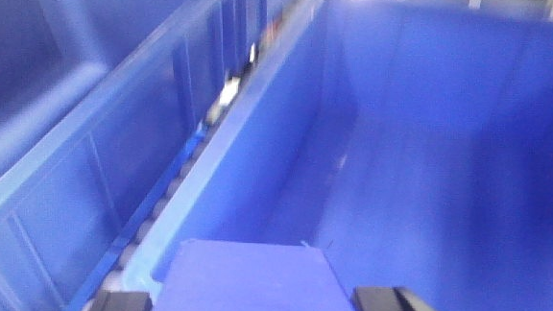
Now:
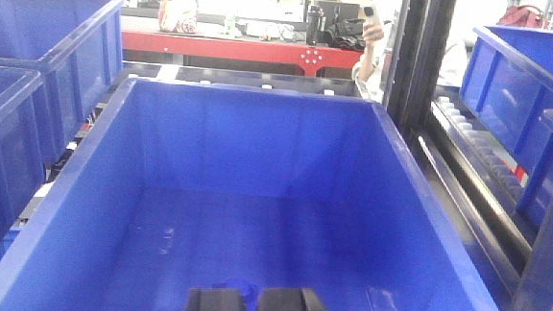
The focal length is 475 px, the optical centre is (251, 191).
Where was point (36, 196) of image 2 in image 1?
[216, 102]
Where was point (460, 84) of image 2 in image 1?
out of view
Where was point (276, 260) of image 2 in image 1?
[460, 211]
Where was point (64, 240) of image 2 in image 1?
[241, 163]
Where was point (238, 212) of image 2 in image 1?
[421, 148]
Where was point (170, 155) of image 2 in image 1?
[353, 76]
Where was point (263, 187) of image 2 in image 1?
[456, 123]
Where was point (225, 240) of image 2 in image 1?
[401, 178]
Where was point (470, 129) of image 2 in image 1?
out of view
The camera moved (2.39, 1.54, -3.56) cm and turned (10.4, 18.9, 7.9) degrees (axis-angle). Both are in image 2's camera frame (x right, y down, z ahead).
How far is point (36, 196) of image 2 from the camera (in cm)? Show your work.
Same point in image 1: (216, 102)
Lens distortion: small
With the camera's turn undone = (216, 102) rotated by (-10.4, -18.9, -7.9) degrees = (43, 203)
Disparity in x = 43 − 36 = 7 px, too small to triangulate
Depth ≈ 68.1 cm
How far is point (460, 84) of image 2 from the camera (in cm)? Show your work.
Same point in image 1: out of view, so can't triangulate
Depth ≈ 116.8 cm
